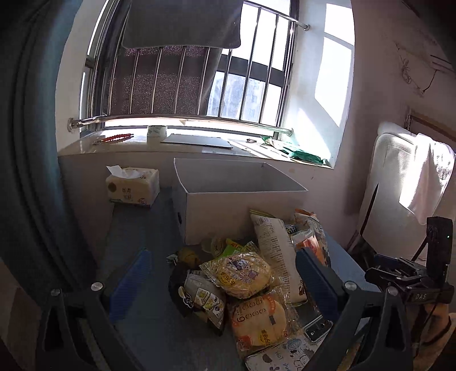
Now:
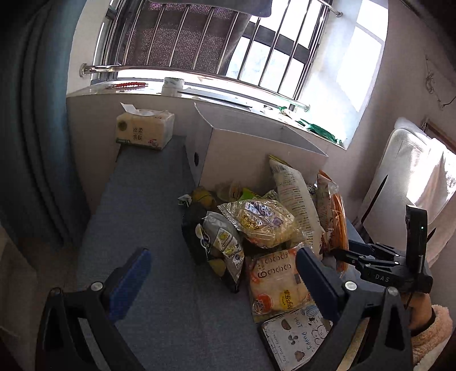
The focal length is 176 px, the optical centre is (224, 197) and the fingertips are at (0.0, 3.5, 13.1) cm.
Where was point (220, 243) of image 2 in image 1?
[199, 299]
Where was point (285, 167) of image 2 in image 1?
[264, 219]
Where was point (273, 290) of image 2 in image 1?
[251, 331]
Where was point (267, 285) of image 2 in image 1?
[246, 327]
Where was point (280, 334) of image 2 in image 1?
[262, 366]
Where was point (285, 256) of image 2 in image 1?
[259, 302]
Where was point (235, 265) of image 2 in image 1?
[215, 315]
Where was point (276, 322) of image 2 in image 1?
[258, 356]
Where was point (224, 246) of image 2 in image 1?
[204, 302]
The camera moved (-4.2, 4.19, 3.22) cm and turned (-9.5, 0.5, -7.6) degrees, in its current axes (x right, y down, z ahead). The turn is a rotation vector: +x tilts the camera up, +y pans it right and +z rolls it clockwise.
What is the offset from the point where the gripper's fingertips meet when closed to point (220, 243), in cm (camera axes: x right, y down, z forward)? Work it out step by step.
In image 1: (199, 299)
Lens distortion: too large to triangulate
Depth by eye ≈ 17.5 cm
Right of the camera = (x - centre x) * depth / focal length = (220 - 224) * 17.5 / 176 = -0.4 cm
Down from the camera = (y - centre y) * depth / focal length = (243 - 197) * 17.5 / 176 = 4.6 cm
Offset = (right, down, depth) - fingertips = (-0.4, 4.6, 17.5) - (0.0, 3.5, 13.1) = (-0.4, 1.1, 4.4) cm
Between the fingers? no
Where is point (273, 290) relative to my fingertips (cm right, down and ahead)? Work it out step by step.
In image 1: (251, 331)
Lens distortion: too large to triangulate
Depth by eye ≈ 17.1 cm
Right of the camera ≈ 5.4 cm
Down from the camera ≈ 10.4 cm
Offset = (right, down, depth) - fingertips = (5.4, 10.4, 17.1) - (0.0, 3.5, 13.1) = (5.4, 6.9, 4.0) cm
Between the fingers? no
